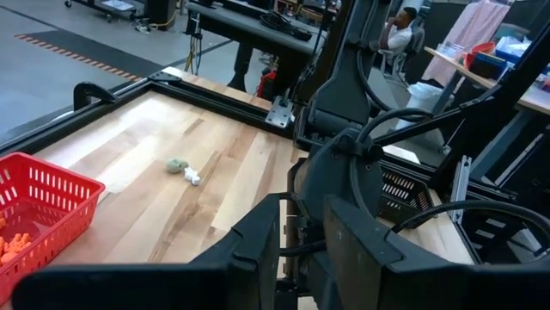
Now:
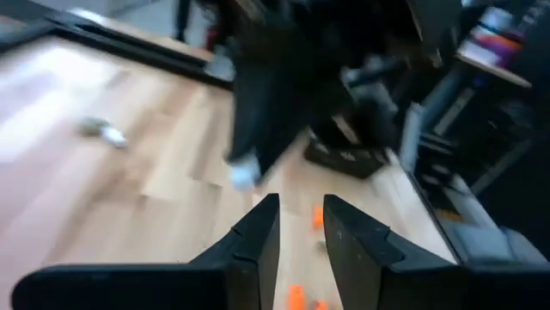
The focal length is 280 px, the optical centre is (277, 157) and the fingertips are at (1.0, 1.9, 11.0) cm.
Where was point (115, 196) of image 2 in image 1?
[191, 226]
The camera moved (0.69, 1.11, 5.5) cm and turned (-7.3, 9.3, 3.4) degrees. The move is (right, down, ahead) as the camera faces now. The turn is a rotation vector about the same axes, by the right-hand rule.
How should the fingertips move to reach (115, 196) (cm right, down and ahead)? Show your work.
Same point in image 1: (191, 226)
Lens distortion: small
Without the rotation = (191, 226) rotated by (7.3, -9.3, -3.4) degrees = (145, 199)
Parallax in x = 145 - 115 = 30 px
Pixels from centre = 145 - 277 = -132 px
Depth = (focal length * move right - pixels from centre * move ahead) / parallax = (280 * 0.69 - (-132) * 5.5) / 30 = (193.2 - (-726)) / 30 = 919.2 / 30 = 30.6 cm
Right of the camera ~ -17.9 cm
Down from the camera ~ 4.3 cm
From the fingertips = (right, down, depth) - fingertips = (-17.9, 4.3, 30.6) - (1.0, 1.9, 11.0) = (-18.9, 2.4, 19.6) cm
Between the fingers? no
